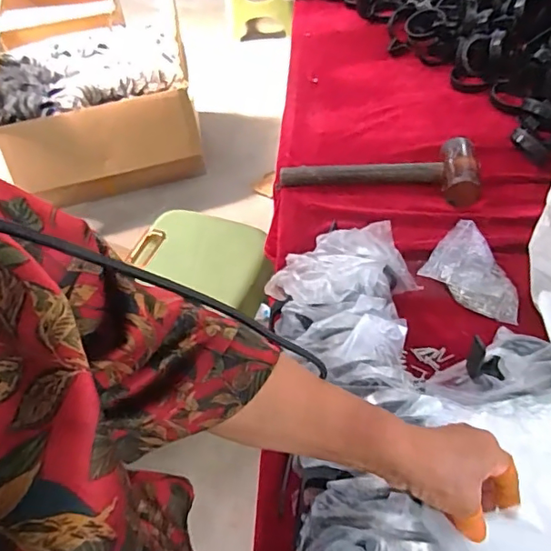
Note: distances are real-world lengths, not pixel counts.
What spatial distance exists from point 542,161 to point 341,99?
37.6 cm

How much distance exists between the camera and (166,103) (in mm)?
1689

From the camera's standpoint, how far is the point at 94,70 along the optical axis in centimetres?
176.3

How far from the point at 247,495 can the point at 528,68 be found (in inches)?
41.03

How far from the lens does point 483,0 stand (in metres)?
1.019

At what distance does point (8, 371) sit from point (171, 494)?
26.4 cm

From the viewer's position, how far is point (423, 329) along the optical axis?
2.034ft

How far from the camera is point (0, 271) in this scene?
206 mm

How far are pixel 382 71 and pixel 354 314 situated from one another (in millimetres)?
660

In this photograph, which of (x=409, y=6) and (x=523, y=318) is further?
(x=409, y=6)

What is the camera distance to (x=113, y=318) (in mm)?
304

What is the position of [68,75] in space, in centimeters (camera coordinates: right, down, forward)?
(-70.9, -68.4, 175.7)

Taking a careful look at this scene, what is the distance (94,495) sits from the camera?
19.6 cm

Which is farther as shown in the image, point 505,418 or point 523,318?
point 523,318

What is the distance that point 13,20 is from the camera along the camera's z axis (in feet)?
7.036

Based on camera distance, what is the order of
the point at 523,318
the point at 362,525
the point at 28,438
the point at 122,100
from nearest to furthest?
the point at 28,438
the point at 362,525
the point at 523,318
the point at 122,100

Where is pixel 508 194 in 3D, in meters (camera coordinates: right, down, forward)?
(0.346, -0.121, 0.759)

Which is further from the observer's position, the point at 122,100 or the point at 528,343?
the point at 122,100

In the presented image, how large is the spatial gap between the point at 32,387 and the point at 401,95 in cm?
89.8

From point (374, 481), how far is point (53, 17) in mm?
2373

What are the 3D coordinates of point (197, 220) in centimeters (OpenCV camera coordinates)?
(-17.9, -12.7, 118.1)

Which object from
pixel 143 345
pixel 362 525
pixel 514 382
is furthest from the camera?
pixel 514 382

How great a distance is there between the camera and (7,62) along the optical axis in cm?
181.8
